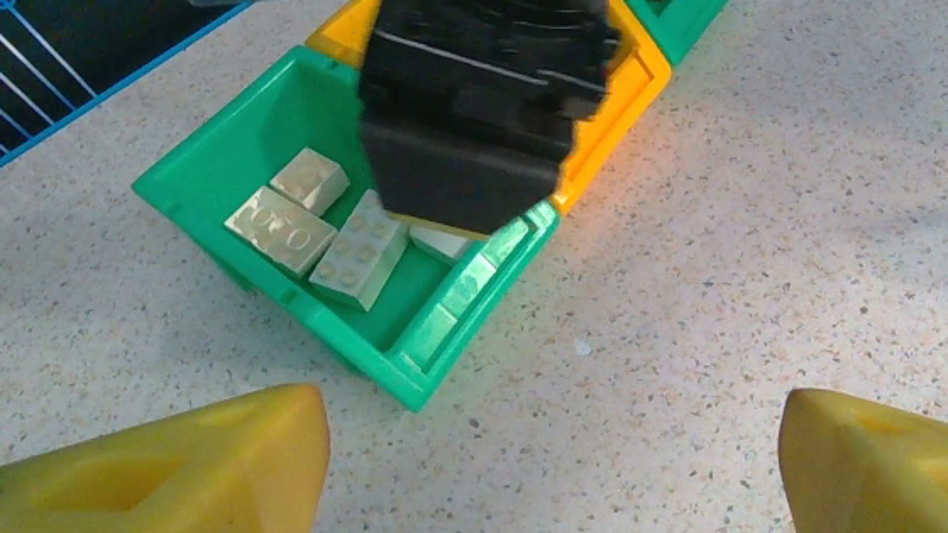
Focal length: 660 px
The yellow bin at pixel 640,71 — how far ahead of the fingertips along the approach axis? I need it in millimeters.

305 mm.

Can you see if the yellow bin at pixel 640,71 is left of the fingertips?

No.

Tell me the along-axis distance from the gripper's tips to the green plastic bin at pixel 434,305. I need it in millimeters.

177 mm.

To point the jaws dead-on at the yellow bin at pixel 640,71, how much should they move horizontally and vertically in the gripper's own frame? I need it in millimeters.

51 mm to the right; 45 mm down.

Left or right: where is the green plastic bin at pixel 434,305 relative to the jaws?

Left.

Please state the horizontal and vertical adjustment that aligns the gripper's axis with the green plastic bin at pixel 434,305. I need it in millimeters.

54 mm to the left; 117 mm down.

